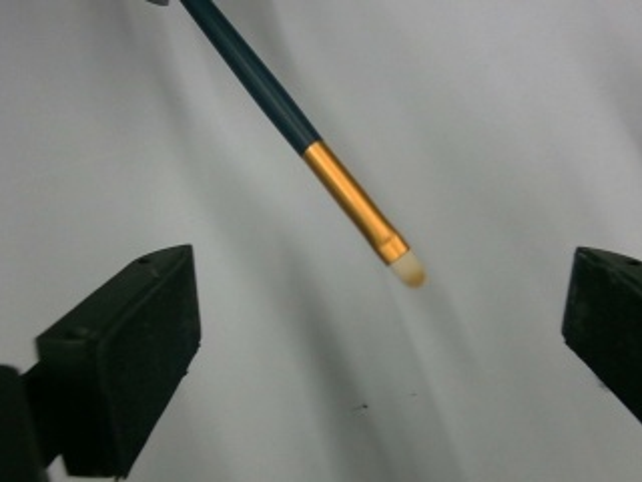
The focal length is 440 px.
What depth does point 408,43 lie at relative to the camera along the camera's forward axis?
18.1cm

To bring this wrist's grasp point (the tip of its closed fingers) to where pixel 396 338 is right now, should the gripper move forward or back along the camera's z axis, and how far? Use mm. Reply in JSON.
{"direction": "forward", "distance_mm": 43}

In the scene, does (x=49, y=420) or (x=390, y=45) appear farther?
(x=390, y=45)

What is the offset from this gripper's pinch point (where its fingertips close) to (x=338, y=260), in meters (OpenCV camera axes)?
(-0.008, 0.001, 0.051)

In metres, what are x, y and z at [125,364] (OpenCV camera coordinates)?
(-0.030, 0.019, 0.069)

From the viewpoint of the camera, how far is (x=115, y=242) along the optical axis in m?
0.167

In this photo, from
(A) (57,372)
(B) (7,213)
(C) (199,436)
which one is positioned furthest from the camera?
(B) (7,213)

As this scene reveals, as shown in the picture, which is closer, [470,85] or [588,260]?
[588,260]

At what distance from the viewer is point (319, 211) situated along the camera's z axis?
0.547 feet

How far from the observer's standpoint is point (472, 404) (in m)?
0.149

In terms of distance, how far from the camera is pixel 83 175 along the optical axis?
17.4 cm

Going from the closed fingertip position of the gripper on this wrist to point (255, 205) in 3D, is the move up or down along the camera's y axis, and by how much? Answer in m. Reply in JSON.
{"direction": "up", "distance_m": 0.020}

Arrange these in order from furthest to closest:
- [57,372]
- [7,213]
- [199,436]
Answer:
[7,213], [199,436], [57,372]

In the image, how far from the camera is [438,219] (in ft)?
0.537

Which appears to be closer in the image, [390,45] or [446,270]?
[446,270]

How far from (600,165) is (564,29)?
63 millimetres

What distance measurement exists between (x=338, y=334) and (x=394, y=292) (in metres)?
0.025

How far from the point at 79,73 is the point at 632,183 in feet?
0.747

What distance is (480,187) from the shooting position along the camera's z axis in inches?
6.53

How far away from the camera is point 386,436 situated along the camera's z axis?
0.148 metres

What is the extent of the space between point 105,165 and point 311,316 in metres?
0.100

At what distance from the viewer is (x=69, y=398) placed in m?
0.064

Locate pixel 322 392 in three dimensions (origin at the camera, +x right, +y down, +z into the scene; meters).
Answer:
(0.001, 0.053, 0.152)

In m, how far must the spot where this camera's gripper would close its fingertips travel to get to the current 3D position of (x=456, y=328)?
0.060

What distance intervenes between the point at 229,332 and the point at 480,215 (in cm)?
10.3

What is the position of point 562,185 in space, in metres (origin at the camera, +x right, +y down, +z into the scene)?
(0.094, -0.021, 0.164)

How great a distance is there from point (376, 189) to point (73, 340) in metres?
0.124
